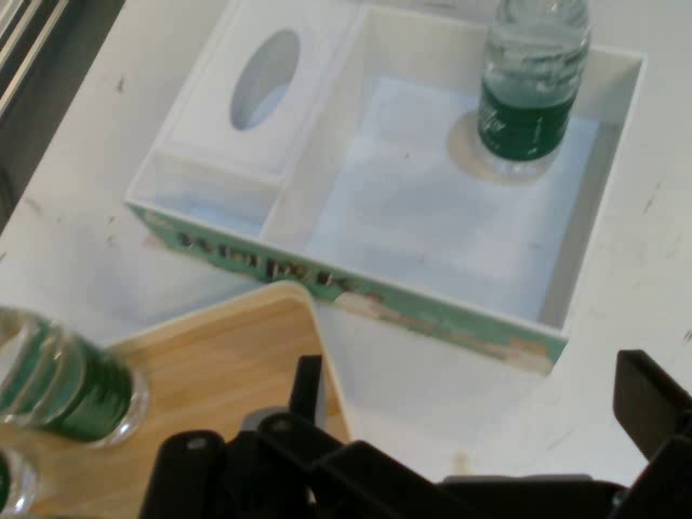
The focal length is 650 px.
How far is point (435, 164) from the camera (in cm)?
50.7
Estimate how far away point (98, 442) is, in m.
0.437
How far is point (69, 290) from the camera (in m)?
0.524
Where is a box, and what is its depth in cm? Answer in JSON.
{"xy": [310, 161], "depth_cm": 45.9}
